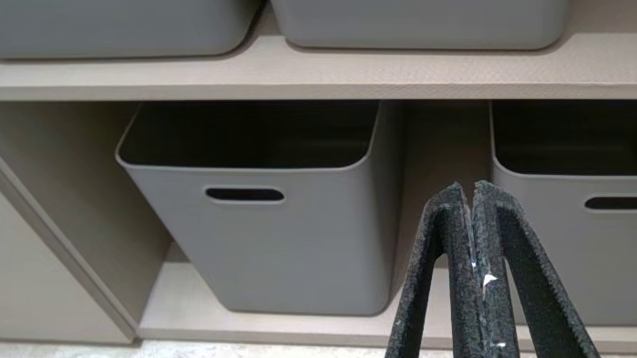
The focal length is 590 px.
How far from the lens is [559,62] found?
450 mm

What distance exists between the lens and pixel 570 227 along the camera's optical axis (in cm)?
56.5

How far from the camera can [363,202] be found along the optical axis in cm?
60.9

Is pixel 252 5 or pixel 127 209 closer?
pixel 252 5

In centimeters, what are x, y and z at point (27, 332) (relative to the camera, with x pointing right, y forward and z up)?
(-39.6, 87.2, -21.5)

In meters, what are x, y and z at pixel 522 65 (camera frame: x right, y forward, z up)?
(0.162, 0.454, 0.091)

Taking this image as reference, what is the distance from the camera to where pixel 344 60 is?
49.2cm

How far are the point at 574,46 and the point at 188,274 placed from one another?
0.638m

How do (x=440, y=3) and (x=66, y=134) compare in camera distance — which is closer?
(x=440, y=3)

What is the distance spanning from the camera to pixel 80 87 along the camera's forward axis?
53.1cm

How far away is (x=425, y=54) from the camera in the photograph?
1.572 feet

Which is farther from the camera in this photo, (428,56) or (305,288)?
(305,288)

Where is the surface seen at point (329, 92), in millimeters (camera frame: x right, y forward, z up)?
(10, 485, 69)

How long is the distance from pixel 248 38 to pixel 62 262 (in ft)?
1.183

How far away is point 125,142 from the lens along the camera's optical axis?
0.642 meters

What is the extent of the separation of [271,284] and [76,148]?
0.886 ft

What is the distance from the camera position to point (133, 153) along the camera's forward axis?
64.8 centimetres

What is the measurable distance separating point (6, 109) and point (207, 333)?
383 mm

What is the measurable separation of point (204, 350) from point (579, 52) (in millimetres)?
639

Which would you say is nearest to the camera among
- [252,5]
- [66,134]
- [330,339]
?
[252,5]

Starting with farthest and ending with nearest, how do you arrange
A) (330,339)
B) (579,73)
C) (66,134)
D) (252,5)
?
(330,339), (66,134), (252,5), (579,73)

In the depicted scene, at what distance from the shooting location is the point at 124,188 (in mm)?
812

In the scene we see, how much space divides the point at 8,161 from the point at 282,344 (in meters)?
0.406
